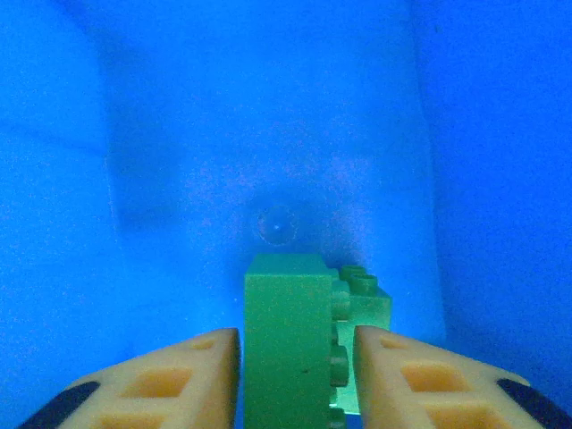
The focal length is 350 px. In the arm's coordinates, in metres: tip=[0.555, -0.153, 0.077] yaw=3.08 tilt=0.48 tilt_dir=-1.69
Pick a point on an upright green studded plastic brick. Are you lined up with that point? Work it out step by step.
Upright green studded plastic brick: at (286, 349)
Where the gripper would land: (295, 346)
Gap right in the image: about -0.002 m
Gap up in the image: about 0.005 m
Image right, in the arm's axes = (cos(yaw), sin(yaw)) = (cos(3.08), sin(3.08)) = (-0.998, 0.062)
Image up, in the arm's axes = (-sin(yaw), cos(yaw)) = (-0.062, -0.998)
Move = gap right * image right + gap up * image up = -0.002 * (-0.998, 0.062) + 0.005 * (-0.062, -0.998) = (0.002, -0.005) m
Target = tip + move = (0.555, -0.153) + (0.002, -0.005) = (0.557, -0.158) m
Distance to move = sqrt(0.002^2 + (-0.005)^2) = 0.005 m
Lined up (within 0.02 m)? 0.005 < 0.02, so yes
